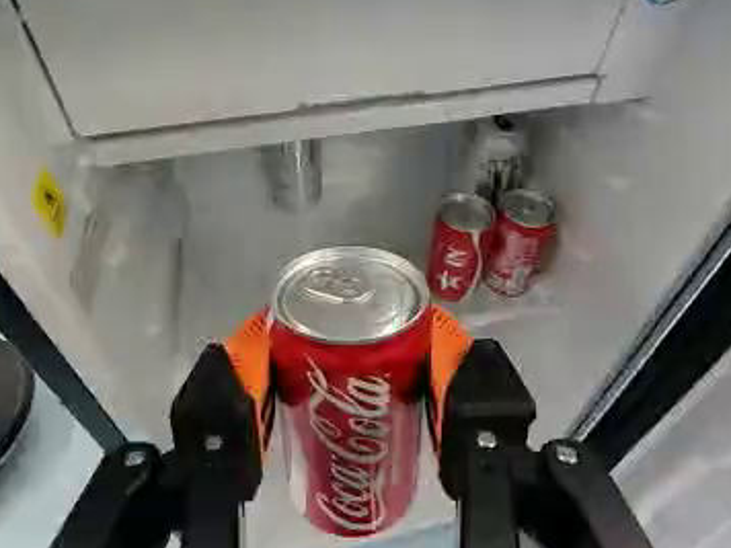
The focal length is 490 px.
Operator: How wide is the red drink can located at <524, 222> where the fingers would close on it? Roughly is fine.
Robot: Best guess: 2 inches.
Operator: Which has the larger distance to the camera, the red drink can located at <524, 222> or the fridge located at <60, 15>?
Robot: The red drink can is further.
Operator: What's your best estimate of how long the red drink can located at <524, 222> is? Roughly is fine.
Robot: I'd say 4 inches.
